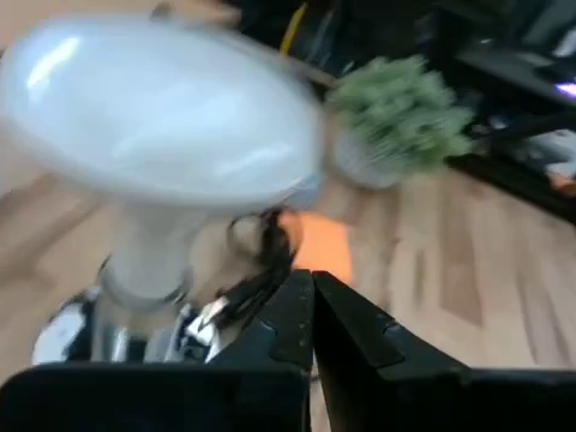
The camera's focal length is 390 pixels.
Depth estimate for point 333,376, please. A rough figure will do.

3 in

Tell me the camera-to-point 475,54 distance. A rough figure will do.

38 in

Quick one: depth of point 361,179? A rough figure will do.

18 in

